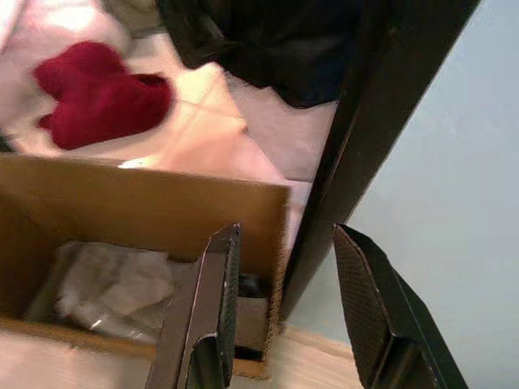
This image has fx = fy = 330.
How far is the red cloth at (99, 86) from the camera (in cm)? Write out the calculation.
Real size ~ 25.5 cm
Opposite edges: (89, 41), (112, 138)
Size in pixels = sqrt((112 - 89)**2 + (138 - 41)**2) = 100 px
Distance from the camera = focal length * real size / size in pixels = 330 * 25.5 / 100 = 84.2 cm
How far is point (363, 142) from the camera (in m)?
0.193
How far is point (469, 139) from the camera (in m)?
0.166
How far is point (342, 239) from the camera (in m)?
0.103
